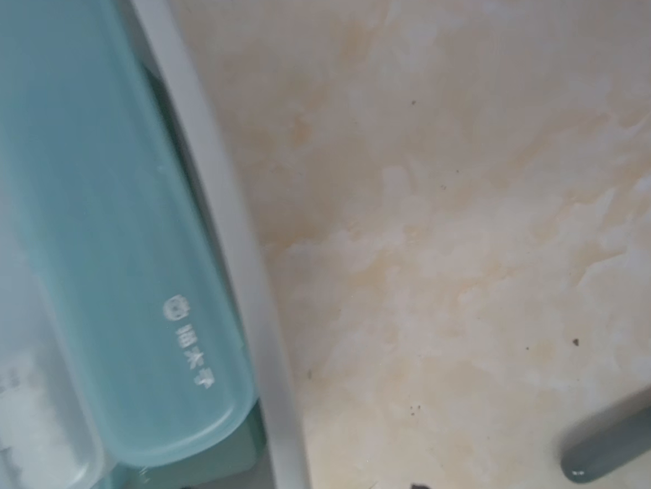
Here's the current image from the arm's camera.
<question>How far is point [3, 252] from me, looking through this camera? I need it in inches. Tell me briefly.</question>
<answer>Close to 6.3 inches.</answer>
<question>Depth estimate for point [525, 96], please. I need it in inches. Tell me briefly.</question>
<answer>Maybe 7.5 inches.</answer>
<question>What's the z-distance of point [51, 41] from the camera? I need it in inches. Tell me briefly.</question>
<answer>It's about 6.3 inches away.</answer>
<question>Depth reading at point [6, 252]? I need it in inches. Tell me briefly.</question>
<answer>The camera is 6.3 inches from point [6, 252].</answer>
<question>Find the distance between point [607, 411] and the camera. I need it in inches. Tell me briefly.</question>
<answer>The camera is 7.2 inches from point [607, 411].</answer>
<question>Tell me how far into the scene point [513, 140] sits, measured from the camera. I need it in inches. Tell me briefly.</question>
<answer>It's roughly 7.5 inches from the lens.</answer>
<question>Work out how far point [630, 306] is from the camera's viewpoint. I need it in inches. Tell me briefly.</question>
<answer>I'd say 7.2 inches.</answer>
